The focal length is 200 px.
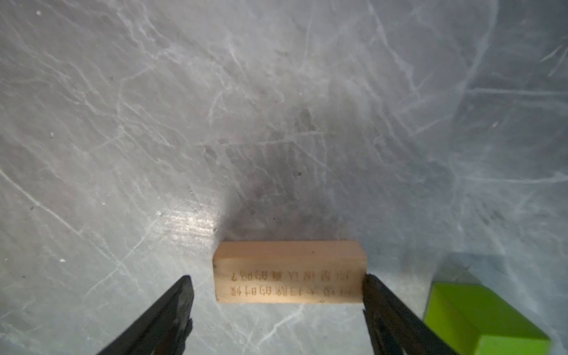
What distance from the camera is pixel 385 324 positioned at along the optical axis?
7.7 centimetres

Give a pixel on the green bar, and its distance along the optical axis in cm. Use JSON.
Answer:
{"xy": [479, 319], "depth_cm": 9.1}

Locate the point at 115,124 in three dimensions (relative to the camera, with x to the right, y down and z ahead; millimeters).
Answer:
(-82, -23, 101)

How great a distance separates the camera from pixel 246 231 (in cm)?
11.0

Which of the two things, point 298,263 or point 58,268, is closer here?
point 298,263

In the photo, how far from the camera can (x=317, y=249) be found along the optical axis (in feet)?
0.33

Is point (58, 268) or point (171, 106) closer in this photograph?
point (171, 106)

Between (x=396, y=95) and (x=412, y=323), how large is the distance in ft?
0.28

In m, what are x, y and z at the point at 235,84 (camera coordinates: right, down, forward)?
(-0.020, -0.039, 0.095)

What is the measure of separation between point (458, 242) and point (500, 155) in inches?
1.78

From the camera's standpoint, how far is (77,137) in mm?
103

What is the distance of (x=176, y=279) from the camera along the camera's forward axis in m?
0.12

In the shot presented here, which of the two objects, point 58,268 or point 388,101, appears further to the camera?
point 58,268

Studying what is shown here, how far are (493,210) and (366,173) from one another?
0.07m

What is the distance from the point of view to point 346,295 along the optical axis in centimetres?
10.0

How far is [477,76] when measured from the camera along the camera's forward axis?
9.0 centimetres

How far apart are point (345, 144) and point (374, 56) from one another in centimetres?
3.8

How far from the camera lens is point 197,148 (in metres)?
0.10
